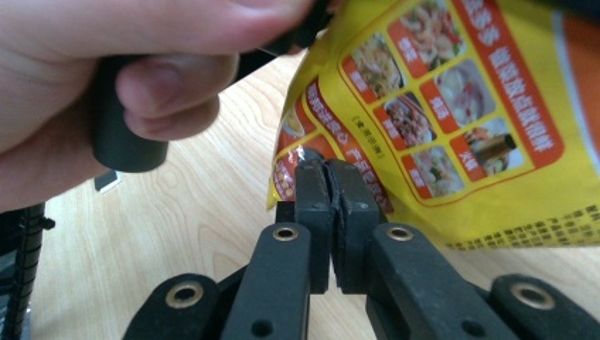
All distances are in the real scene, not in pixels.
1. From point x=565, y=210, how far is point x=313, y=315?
133 mm.
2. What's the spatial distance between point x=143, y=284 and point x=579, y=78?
233 mm.
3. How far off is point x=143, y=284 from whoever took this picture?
204 mm.
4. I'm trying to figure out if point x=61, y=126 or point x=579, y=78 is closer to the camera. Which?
Point x=579, y=78.
